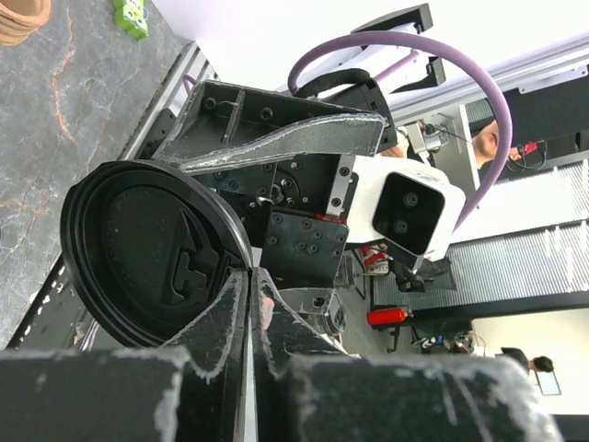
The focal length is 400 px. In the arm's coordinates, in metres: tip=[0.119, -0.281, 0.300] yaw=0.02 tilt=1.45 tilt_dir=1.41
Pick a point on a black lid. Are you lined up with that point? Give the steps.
Black lid: pixel (154, 238)
Where the gripper would land if it went straight down: (182, 287)
Gap right in the picture ≈ -0.018 m
Gap up in the picture ≈ 0.015 m
Picture right, in the arm's axes = (cos(yaw), sin(yaw)) = (cos(0.02), sin(0.02)) = (1.000, 0.020)
Picture up, in the arm's axes = (-sin(yaw), cos(yaw)) = (-0.020, 1.000)
Move = gap right × picture right + gap up × picture up = -0.018 × (1.000, 0.020) + 0.015 × (-0.020, 1.000) = (-0.018, 0.015) m
Target = tip + move = (0.119, -0.281) + (-0.018, 0.015) = (0.101, -0.266) m
Length of the move = √((-0.018)² + 0.015²) = 0.023 m
Lined up (within 0.02 m)? 0.023 ≥ 0.02, so no
